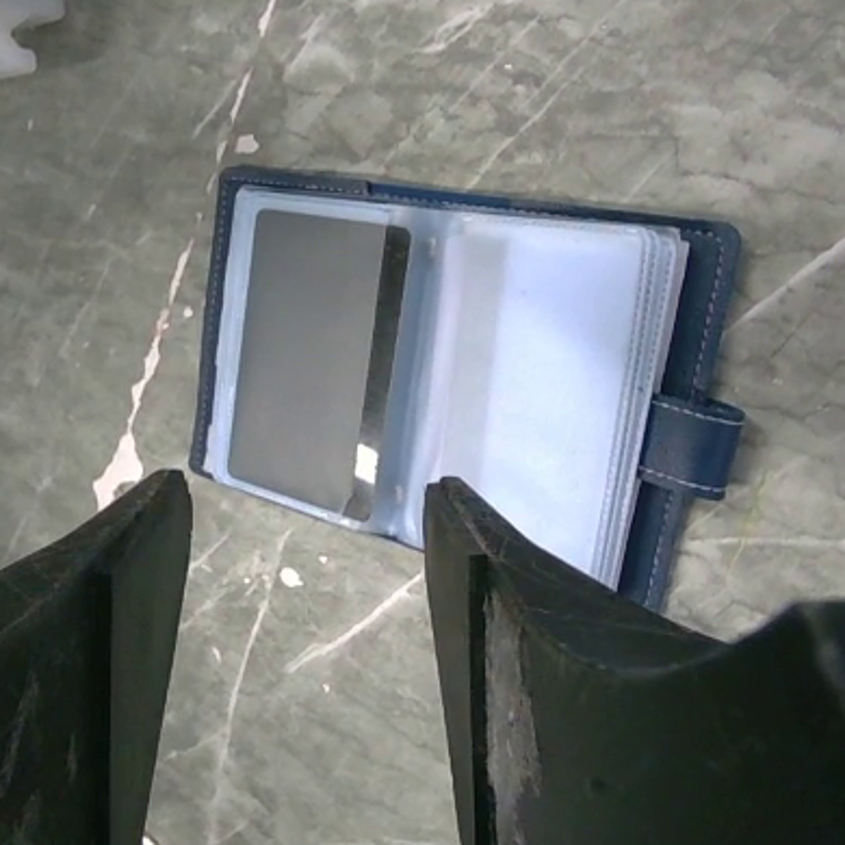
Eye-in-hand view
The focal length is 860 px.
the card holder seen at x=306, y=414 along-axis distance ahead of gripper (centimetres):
7.4
